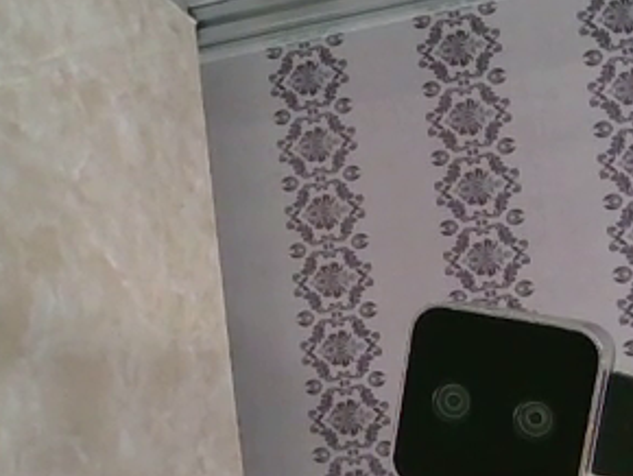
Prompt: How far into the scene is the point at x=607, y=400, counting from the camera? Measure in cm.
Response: 17.3

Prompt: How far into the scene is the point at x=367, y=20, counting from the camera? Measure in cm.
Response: 76.5

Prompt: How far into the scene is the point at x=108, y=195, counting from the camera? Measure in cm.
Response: 52.2

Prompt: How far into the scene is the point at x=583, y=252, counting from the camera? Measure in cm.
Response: 69.2

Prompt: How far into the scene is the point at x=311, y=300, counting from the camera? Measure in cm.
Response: 74.6

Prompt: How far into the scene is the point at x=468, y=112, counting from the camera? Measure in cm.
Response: 73.4

